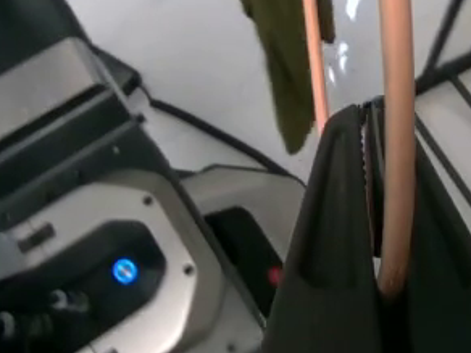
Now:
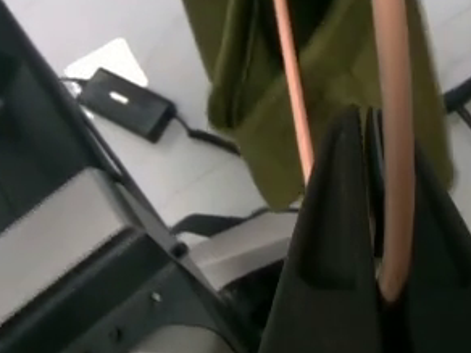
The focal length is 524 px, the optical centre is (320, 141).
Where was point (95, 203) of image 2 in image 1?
[73, 63]
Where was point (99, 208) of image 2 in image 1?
[75, 67]
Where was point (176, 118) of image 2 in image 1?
[140, 87]
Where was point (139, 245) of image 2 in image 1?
[106, 103]
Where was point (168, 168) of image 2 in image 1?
hidden
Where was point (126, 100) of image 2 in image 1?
hidden
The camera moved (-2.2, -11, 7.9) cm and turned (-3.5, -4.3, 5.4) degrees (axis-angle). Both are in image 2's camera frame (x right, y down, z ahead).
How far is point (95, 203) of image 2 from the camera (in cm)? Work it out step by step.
In image 1: (73, 63)
Lens distortion: small
Corrected for the turn = (73, 63) rotated by (3.5, 4.3, -5.4) degrees = (110, 54)
Shift in y = 54 - 203 = -149 px
Pixels from centre = 54 - 141 = -87 px
Depth = (focal length * move down - pixels from centre * move ahead) / shift = (524 * (-11) - (-87) * 7.9) / (-149) = (-5764 - (-687.3)) / (-149) = -5076.7 / (-149) = 34.1 cm
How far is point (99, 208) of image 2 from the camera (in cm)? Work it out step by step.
In image 1: (75, 67)
Lens distortion: small
Corrected for the turn = (75, 67) rotated by (3.5, 4.3, -5.4) degrees = (112, 58)
Shift in y = 58 - 208 = -150 px
Pixels from centre = 58 - 141 = -83 px
Depth = (focal length * move down - pixels from centre * move ahead) / shift = (524 * (-11) - (-83) * 7.9) / (-150) = (-5764 - (-655.7)) / (-150) = -5108.3 / (-150) = 34.1 cm
